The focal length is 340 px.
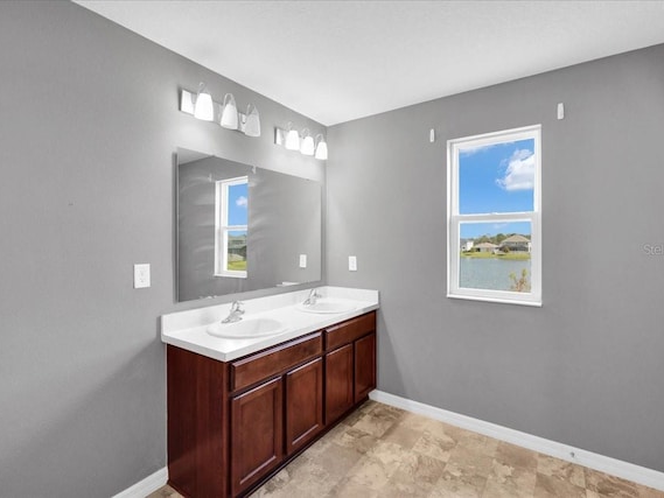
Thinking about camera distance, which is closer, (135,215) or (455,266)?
(135,215)

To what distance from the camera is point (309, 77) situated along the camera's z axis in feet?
7.50

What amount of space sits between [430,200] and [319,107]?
1.16 metres

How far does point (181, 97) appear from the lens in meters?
2.01

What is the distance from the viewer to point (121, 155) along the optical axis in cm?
176

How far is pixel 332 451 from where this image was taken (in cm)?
223

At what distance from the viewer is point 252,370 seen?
1.77 metres

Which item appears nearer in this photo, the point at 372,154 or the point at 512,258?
the point at 512,258

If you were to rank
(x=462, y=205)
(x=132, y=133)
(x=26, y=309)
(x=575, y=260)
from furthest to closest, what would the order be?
(x=462, y=205) > (x=575, y=260) > (x=132, y=133) > (x=26, y=309)

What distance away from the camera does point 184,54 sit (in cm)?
200

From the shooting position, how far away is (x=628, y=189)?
2.01 metres

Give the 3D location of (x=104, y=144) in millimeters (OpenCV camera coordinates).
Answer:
(-1129, -521, 1692)

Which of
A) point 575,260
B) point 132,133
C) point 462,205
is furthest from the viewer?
point 462,205

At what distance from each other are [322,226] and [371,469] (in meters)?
1.92

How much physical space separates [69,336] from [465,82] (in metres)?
2.75

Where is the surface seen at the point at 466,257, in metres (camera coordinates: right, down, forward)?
(1.02, 0.06, 2.63)

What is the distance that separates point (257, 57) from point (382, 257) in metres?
1.72

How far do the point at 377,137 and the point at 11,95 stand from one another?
7.57 feet

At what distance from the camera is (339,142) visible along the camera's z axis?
315 centimetres

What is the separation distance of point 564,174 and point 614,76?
60 cm

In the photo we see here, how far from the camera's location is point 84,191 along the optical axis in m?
1.63

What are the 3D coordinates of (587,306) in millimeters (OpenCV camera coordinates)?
(1564, 350, 2116)
